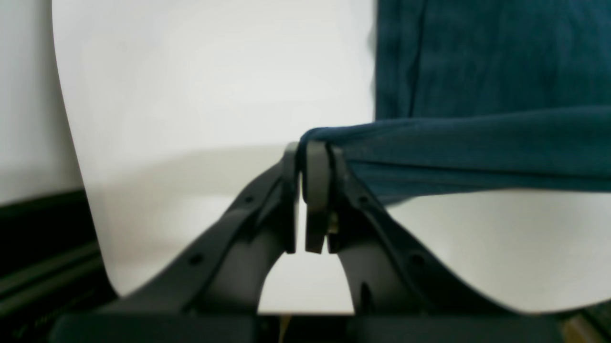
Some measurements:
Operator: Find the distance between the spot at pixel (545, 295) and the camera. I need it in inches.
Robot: 7
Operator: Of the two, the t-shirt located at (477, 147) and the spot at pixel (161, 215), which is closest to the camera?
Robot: t-shirt located at (477, 147)
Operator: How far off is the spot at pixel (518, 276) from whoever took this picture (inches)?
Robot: 7
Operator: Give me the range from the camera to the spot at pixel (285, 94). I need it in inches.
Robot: 8
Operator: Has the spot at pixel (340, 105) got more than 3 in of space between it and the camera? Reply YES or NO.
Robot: YES
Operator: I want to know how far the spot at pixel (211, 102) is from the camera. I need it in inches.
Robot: 9
